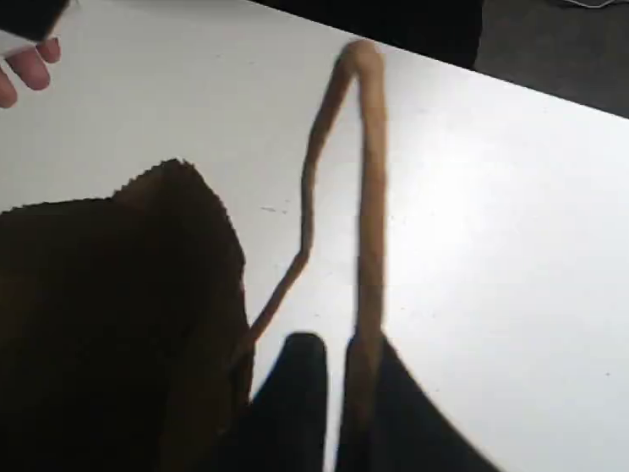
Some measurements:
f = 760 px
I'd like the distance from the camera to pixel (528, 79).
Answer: 203.9 centimetres
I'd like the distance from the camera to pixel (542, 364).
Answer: 49.4 centimetres
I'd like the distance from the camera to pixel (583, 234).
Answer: 57.3 centimetres
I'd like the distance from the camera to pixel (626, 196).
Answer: 60.4 centimetres
